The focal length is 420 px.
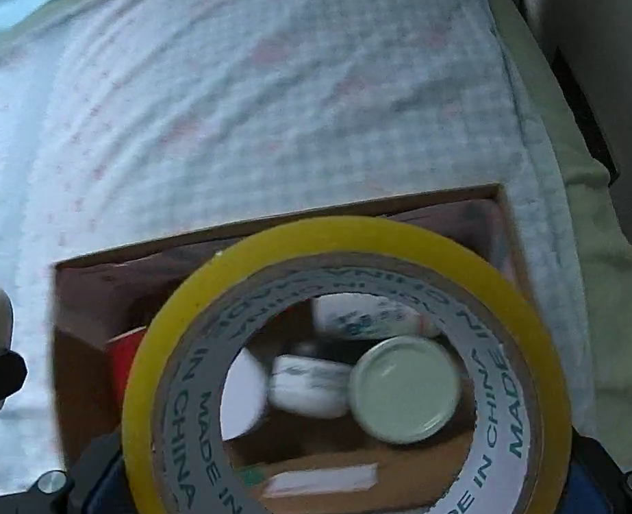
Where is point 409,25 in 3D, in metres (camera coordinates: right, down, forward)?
(0.091, -0.237, 0.374)

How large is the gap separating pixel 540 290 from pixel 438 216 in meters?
0.111

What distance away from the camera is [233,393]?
25.6 cm

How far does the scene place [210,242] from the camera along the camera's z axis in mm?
250

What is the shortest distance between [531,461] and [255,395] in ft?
0.668

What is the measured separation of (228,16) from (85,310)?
35.6 cm

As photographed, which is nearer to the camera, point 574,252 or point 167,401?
point 167,401

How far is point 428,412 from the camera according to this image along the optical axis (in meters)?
0.240

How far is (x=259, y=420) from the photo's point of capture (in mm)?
255

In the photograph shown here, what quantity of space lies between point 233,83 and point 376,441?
1.141 feet

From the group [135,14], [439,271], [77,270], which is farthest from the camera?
[135,14]

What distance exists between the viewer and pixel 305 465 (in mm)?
257

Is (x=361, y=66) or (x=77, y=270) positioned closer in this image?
(x=77, y=270)

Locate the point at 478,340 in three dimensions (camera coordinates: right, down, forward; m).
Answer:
(0.037, 0.019, 0.091)

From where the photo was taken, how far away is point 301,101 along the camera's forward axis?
0.368m

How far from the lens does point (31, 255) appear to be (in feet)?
1.288

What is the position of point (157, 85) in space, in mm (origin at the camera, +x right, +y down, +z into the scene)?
(-177, -190, 413)

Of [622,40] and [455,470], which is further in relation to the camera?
[622,40]

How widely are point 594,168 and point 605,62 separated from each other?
250 mm

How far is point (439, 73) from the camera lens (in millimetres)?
349

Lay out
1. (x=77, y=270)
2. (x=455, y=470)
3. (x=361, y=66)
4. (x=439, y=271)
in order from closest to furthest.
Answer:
(x=439, y=271), (x=455, y=470), (x=77, y=270), (x=361, y=66)

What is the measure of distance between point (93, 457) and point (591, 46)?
670mm

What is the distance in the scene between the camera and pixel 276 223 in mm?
236
